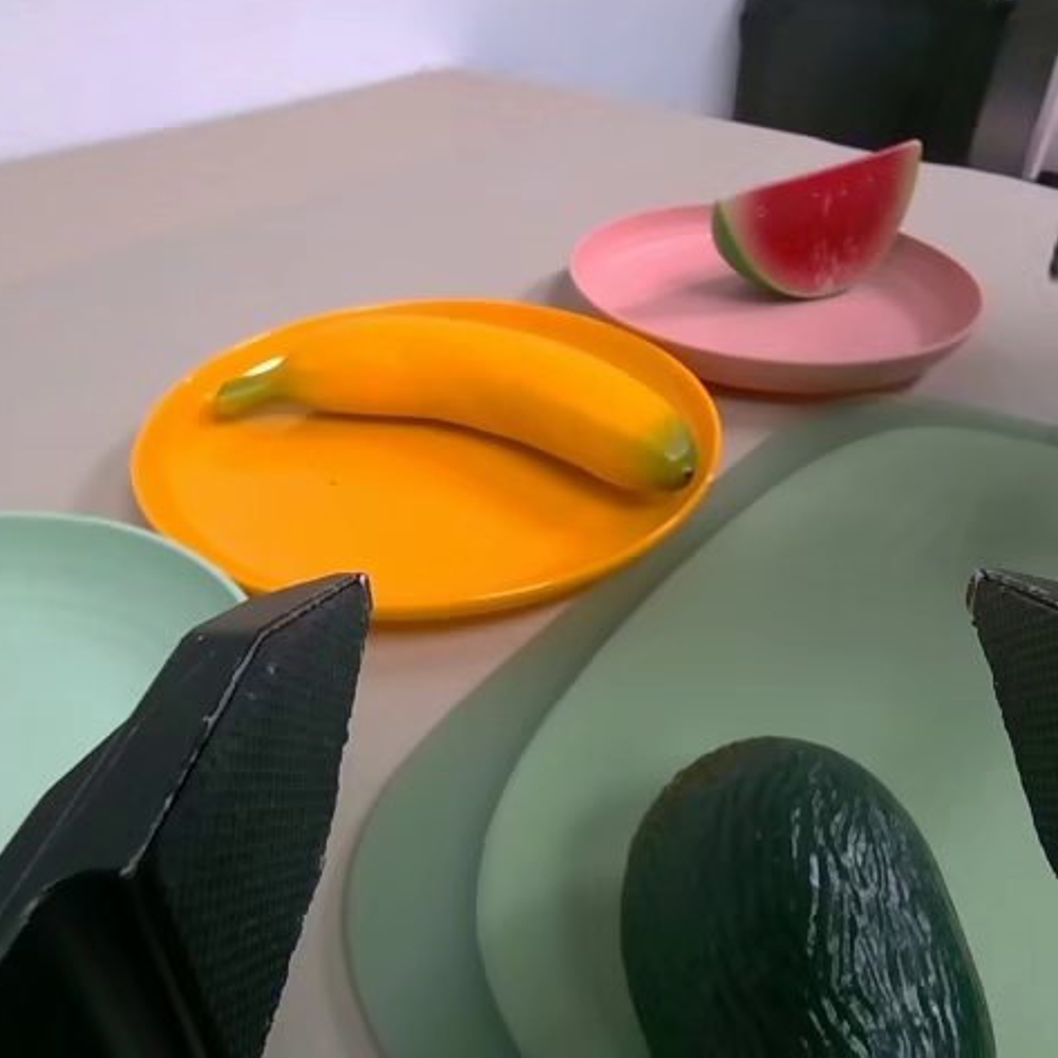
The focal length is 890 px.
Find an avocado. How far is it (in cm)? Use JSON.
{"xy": [788, 913], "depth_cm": 12.3}
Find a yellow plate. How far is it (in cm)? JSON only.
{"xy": [461, 522], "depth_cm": 27.0}
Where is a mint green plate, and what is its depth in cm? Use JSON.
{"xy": [27, 627], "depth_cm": 22.9}
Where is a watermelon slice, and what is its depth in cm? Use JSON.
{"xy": [804, 235], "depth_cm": 38.3}
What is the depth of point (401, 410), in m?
0.306
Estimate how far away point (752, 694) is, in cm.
21.2
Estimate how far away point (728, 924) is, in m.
0.125
